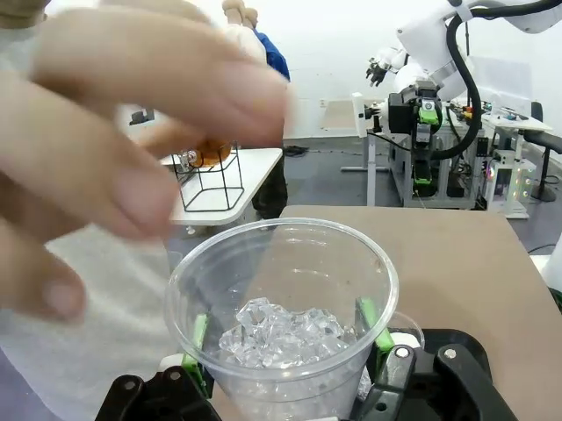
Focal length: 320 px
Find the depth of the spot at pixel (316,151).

3744 millimeters

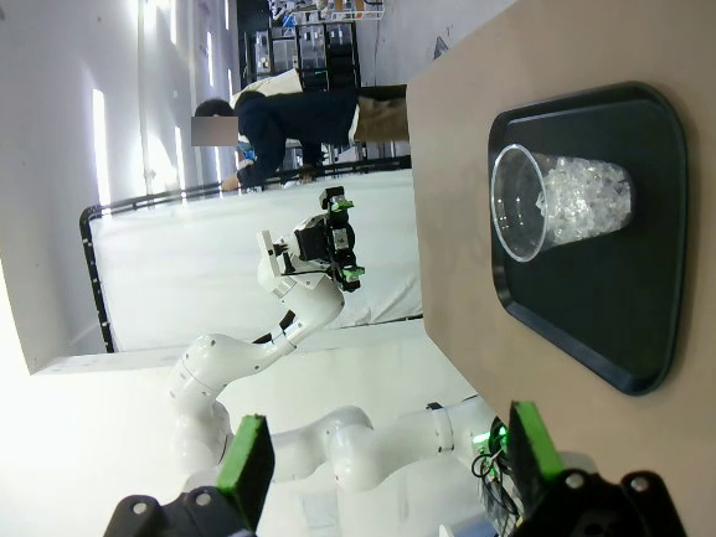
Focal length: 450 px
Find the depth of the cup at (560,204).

305 millimeters

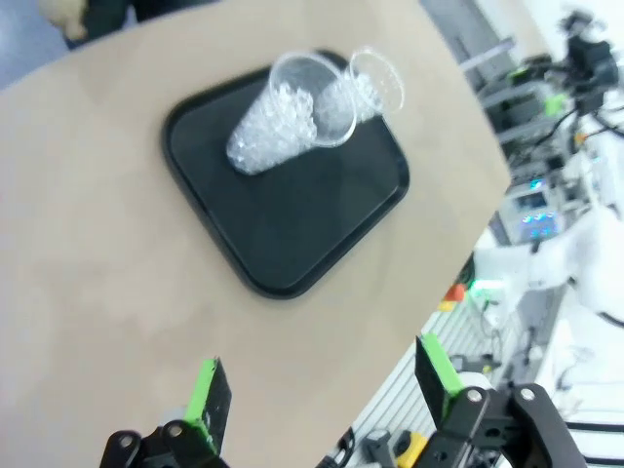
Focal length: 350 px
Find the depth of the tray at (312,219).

456 millimeters

